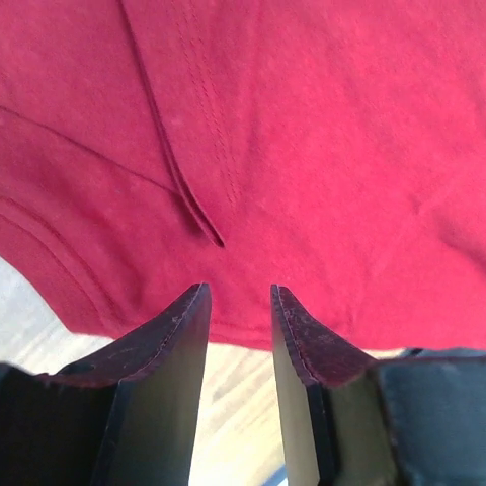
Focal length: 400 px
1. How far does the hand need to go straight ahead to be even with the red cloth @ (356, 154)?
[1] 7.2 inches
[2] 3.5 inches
2
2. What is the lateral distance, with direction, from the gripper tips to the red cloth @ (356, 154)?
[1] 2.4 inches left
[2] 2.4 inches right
2
